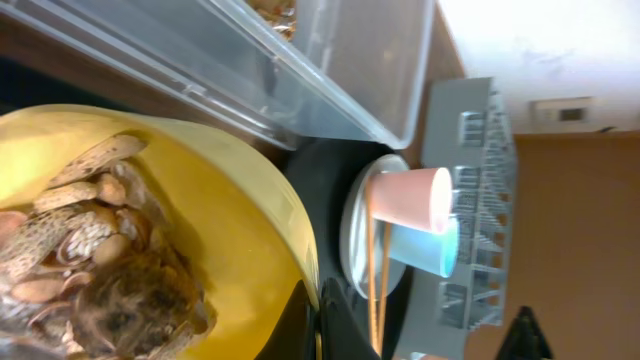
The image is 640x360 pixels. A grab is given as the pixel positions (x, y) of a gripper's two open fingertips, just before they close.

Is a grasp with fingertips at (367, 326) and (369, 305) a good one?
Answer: No

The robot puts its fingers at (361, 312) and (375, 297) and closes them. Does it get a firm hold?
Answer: Yes

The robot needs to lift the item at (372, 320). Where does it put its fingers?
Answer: [[358, 288], [379, 270]]

